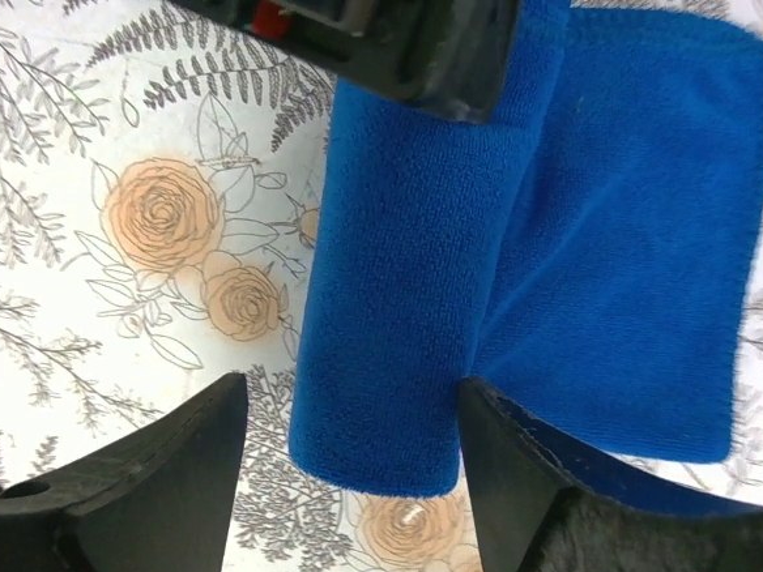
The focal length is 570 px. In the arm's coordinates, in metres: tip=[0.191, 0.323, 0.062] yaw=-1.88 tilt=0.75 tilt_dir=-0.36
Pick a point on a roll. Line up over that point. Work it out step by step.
Roll: at (396, 301)
Going straight down, the gripper lands at: (349, 378)
Gap right in the picture ≈ 0.013 m
Gap up in the picture ≈ 0.022 m
Picture right, in the arm's axes = (cos(yaw), sin(yaw)) = (cos(-1.88), sin(-1.88)) = (-0.304, -0.953)
Picture up, in the arm's axes = (-sin(yaw), cos(yaw)) = (0.953, -0.304)
Move = gap right × picture right + gap up × picture up = 0.013 × (-0.304, -0.953) + 0.022 × (0.953, -0.304) = (0.017, -0.019) m
Target = tip + move = (0.191, 0.323) + (0.017, -0.019) = (0.208, 0.304) m
Length of the move = √(0.017² + (-0.019)²) = 0.025 m
Lined up to begin with (within 0.02 m)? 0.025 ≥ 0.02, so no
